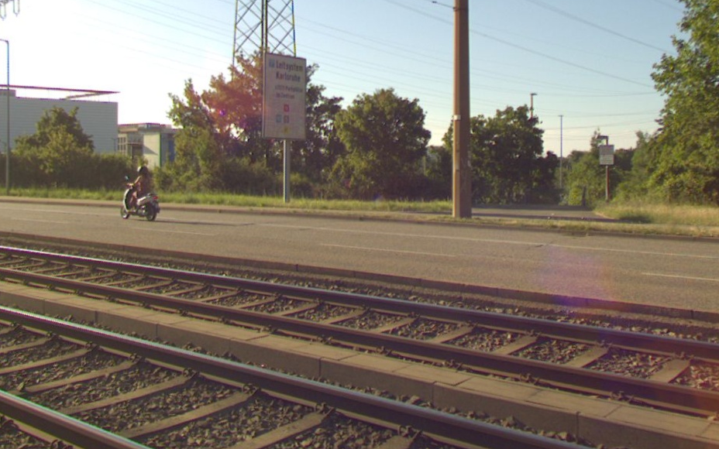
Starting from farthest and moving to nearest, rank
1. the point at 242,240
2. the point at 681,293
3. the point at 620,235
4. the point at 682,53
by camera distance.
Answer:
the point at 682,53, the point at 620,235, the point at 242,240, the point at 681,293

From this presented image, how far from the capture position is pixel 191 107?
43520 mm

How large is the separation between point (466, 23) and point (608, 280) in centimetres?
1254

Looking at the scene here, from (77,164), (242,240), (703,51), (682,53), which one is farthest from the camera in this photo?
(77,164)

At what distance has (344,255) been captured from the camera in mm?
13120

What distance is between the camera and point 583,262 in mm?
12575

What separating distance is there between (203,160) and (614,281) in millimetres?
32312

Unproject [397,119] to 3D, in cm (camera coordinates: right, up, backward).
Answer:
(175, 477, -3584)

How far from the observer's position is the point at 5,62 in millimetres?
40428

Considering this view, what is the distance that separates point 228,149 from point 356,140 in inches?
444

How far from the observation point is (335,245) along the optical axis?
14904 millimetres

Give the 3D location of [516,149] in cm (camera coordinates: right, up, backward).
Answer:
(1096, 521, -5526)

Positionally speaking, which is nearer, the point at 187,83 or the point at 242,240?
the point at 242,240

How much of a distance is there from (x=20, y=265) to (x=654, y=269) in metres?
9.95

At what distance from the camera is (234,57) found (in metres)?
45.8

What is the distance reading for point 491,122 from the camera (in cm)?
5603

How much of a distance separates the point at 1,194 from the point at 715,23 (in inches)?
1432

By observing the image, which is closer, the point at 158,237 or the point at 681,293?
the point at 681,293

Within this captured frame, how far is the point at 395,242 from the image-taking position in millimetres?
15624

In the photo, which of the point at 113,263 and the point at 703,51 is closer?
the point at 113,263

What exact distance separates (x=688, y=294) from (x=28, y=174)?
1677 inches

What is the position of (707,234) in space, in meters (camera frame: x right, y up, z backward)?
(7.39, -0.18, -17.24)

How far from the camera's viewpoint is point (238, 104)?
142 feet
